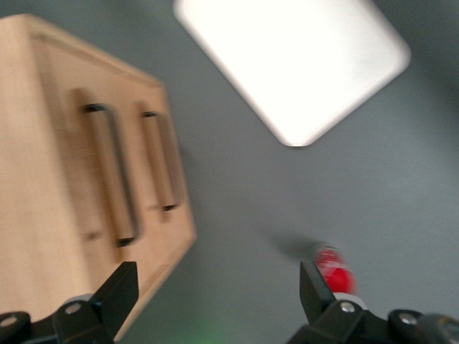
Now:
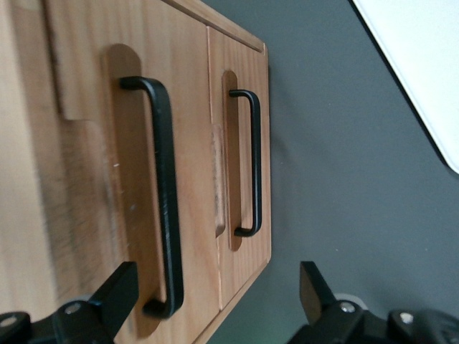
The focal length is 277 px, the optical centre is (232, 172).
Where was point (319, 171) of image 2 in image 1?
[215, 163]
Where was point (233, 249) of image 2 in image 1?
[165, 221]
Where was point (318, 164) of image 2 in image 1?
[213, 158]
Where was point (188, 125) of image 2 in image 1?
[122, 134]
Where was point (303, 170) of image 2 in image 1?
[205, 165]
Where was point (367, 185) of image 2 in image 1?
[247, 166]
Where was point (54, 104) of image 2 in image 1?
[57, 119]
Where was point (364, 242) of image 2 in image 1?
[254, 205]
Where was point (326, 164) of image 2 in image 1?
[219, 157]
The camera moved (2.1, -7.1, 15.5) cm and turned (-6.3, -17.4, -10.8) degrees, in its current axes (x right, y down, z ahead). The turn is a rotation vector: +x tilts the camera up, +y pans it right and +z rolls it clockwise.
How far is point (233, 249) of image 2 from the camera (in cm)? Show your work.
Same point in image 1: (165, 221)
Lens distortion: small
Corrected for the turn = (165, 221) rotated by (6.3, 17.4, 10.8) degrees = (245, 184)
Shift in y = 184 - 249 = -65 px
Pixels from centre = 184 - 172 = 12 px
Depth = (focal length · move down - pixels from centre · move ahead) / shift = (277 · (-7.1) - 12 · 15.5) / (-65) = (-1966.7 - 186) / (-65) = -2152.7 / (-65) = 33.1 cm
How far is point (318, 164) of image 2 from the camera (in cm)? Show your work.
Same point in image 1: (213, 158)
Lens distortion: small
Corrected for the turn = (213, 158) rotated by (6.3, 17.4, 10.8) degrees = (304, 131)
Shift in y = 131 - 164 = -33 px
Pixels from centre = 131 - 172 = -41 px
Depth = (focal length · move down - pixels from centre · move ahead) / shift = (277 · (-7.1) - (-41) · 15.5) / (-33) = (-1966.7 - (-635.5)) / (-33) = -1331.2 / (-33) = 40.3 cm
